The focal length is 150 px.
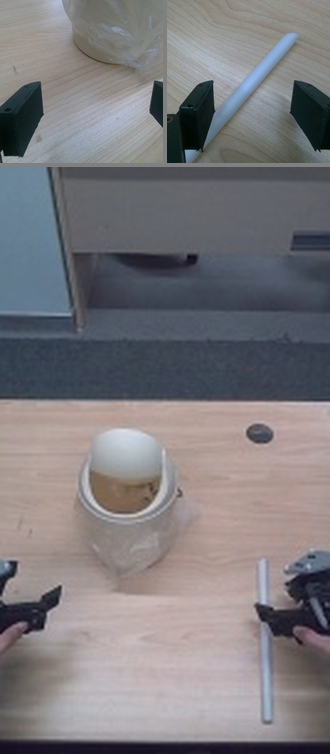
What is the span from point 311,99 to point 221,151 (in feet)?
0.247

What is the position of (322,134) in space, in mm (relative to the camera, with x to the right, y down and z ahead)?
(34, 24, 69)

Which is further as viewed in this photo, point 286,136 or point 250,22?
point 250,22

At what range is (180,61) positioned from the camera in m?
0.139

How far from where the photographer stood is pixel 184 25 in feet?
0.510

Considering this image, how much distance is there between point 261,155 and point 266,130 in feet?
0.059

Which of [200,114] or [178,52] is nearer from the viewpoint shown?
[200,114]

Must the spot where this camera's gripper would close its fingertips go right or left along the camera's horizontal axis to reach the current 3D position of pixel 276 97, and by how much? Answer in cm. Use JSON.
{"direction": "right", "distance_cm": 2.0}

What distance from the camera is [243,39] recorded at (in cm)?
14.6

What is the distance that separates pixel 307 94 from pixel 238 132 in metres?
0.062

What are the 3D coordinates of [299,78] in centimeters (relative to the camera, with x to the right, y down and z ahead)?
(4.3, -0.3, 12.9)

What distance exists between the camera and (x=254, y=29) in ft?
0.493

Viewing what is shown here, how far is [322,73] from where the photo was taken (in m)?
0.130

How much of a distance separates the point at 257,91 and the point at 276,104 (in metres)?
0.019

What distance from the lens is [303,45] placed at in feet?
0.463

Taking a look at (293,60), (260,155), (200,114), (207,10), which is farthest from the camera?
(207,10)

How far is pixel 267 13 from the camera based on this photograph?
157mm

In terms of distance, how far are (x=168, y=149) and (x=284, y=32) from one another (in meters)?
0.138

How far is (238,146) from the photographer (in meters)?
0.110

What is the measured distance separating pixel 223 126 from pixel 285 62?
7.7cm

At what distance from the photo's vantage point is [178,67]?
13.6cm

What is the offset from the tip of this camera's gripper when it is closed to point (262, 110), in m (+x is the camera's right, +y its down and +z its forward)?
(0.008, 0.017, 0.007)

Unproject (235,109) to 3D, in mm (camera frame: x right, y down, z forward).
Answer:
(-10, 22, 114)

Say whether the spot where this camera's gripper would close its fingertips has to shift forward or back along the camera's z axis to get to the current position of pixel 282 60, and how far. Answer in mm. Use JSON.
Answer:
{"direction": "forward", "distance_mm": 24}

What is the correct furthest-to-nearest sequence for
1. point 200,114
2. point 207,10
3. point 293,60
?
point 207,10 > point 293,60 > point 200,114

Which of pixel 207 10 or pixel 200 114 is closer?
pixel 200 114

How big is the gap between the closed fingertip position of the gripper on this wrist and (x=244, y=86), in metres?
0.009
